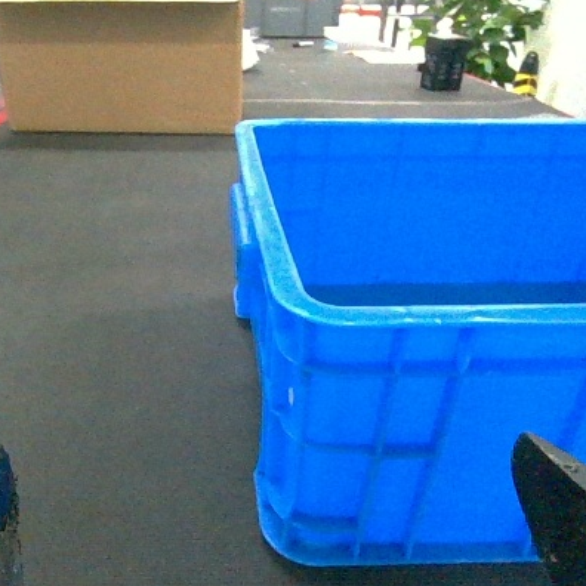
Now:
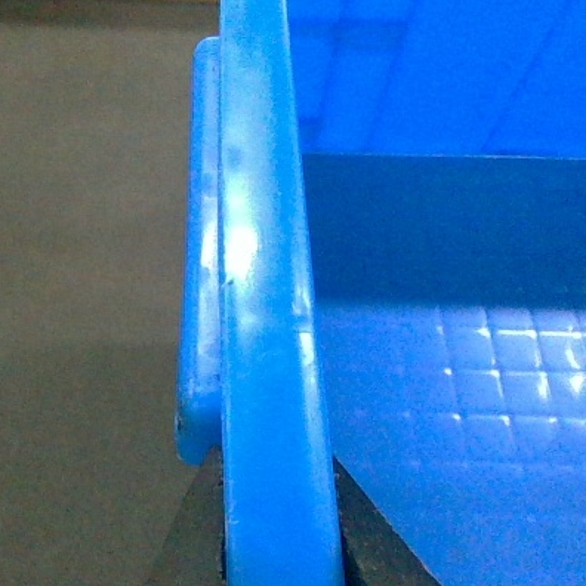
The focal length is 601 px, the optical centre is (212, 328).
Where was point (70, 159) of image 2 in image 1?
[113, 221]
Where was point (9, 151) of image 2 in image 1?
[67, 217]
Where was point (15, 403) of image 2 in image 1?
[93, 340]
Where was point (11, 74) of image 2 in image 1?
[61, 176]
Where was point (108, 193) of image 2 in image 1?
[145, 238]
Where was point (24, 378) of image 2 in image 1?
[97, 329]
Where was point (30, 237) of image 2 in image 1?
[90, 261]
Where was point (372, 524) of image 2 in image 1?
on the gripper
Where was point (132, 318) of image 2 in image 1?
[171, 299]
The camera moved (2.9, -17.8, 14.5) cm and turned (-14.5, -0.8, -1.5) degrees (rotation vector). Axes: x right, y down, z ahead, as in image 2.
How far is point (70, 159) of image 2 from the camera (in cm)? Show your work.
In image 1: (113, 221)
Lens distortion: small
Without the rotation = (113, 221) rotated by (14.5, 0.8, 1.5) degrees = (119, 51)
Parallax in y = 51 - 159 = -108 px
Pixels from centre = 51 - 328 = -277 px
Depth = (focal length × move down - pixels from centre × move ahead) / parallax = (601 × (-17.8) - (-277) × 14.5) / (-108) = (-10697.8 - (-4016.5)) / (-108) = -6681.3 / (-108) = 61.9 cm
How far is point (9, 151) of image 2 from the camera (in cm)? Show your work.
In image 1: (67, 217)
Lens distortion: small
Without the rotation = (67, 217) rotated by (14.5, 0.8, 1.5) degrees = (69, 45)
Parallax in y = 45 - 151 = -106 px
Pixels from centre = 45 - 328 = -283 px
Depth = (focal length × move down - pixels from centre × move ahead) / parallax = (601 × (-17.8) - (-283) × 14.5) / (-106) = (-10697.8 - (-4103.5)) / (-106) = -6594.3 / (-106) = 62.2 cm
